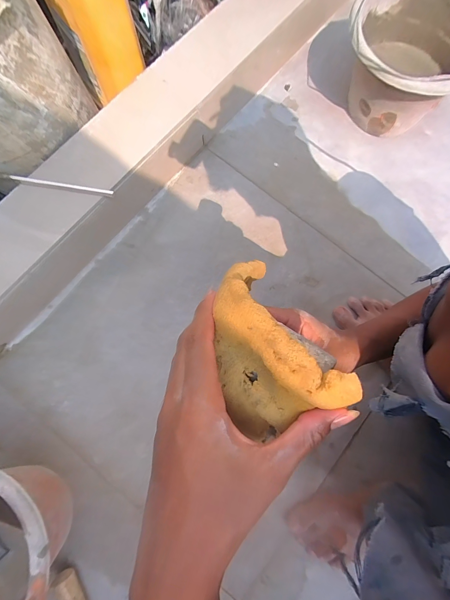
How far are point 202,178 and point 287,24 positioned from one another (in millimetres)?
328

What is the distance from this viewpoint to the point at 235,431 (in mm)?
164

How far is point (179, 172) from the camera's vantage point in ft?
2.014

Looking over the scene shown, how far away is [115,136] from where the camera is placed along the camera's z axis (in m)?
0.542

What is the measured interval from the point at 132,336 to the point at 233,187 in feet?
1.179

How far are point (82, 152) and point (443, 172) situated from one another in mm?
710

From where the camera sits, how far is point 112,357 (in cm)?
53.9

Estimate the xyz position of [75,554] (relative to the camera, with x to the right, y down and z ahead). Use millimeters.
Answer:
(-240, 412, 461)

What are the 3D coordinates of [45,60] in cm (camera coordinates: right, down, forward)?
(-25.6, -34.4, 45.0)

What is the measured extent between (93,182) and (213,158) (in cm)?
24.7

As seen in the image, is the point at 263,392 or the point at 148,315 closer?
the point at 263,392

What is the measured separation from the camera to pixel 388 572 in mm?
188

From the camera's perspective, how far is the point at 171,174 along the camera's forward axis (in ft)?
1.994

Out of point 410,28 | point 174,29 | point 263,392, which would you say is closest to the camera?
point 263,392

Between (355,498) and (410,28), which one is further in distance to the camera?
(410,28)

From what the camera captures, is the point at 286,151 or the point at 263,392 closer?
the point at 263,392

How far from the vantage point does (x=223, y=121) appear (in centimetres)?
61.3

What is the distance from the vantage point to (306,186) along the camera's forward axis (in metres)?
0.600

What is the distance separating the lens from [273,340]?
15.8 cm

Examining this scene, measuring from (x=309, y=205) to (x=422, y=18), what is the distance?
37.8cm

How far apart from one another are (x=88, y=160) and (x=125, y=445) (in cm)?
48.8

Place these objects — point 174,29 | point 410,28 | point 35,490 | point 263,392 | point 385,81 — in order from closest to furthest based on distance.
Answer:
point 263,392, point 35,490, point 385,81, point 410,28, point 174,29

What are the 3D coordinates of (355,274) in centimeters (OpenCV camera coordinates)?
(26.2, -5.0, 54.9)
